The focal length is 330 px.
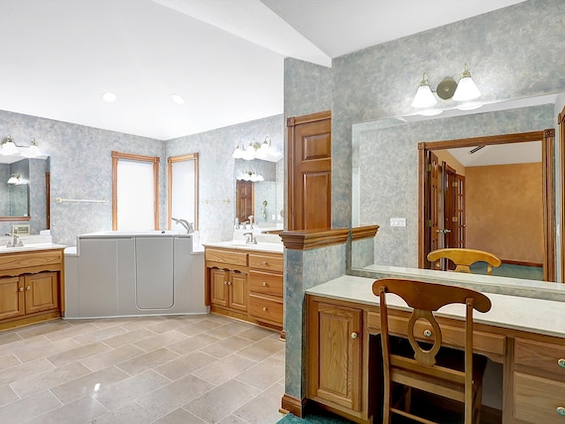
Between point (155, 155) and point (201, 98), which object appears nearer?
point (201, 98)

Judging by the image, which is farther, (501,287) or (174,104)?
(174,104)

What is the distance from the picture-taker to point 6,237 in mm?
3976

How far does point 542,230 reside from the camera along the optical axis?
1958 mm

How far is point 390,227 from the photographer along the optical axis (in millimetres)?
2507

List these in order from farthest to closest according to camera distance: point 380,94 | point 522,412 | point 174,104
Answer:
point 174,104 > point 380,94 > point 522,412

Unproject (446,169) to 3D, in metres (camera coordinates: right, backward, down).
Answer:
(1.15, -2.32, -0.30)

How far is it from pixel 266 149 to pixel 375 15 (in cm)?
224

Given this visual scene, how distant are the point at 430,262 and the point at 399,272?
8.7 inches

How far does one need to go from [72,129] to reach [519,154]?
5001 millimetres

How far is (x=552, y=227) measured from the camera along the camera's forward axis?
6.29 ft

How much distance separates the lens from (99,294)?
3939mm

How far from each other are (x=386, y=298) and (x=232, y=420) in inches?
47.3

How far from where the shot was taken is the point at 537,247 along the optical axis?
1970 millimetres

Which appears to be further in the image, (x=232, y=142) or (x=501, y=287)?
(x=232, y=142)

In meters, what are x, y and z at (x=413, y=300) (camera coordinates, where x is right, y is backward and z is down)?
(0.60, -1.51, 0.40)

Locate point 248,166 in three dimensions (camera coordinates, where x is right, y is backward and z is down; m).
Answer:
(-0.44, -4.34, -0.60)

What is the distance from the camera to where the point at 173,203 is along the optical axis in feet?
17.5

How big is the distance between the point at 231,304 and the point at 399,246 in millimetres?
2184

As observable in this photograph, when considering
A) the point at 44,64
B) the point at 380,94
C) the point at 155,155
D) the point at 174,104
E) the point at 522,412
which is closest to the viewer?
the point at 522,412

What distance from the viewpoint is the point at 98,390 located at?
235 centimetres

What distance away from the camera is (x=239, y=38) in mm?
2999

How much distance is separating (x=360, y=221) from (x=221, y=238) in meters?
2.53
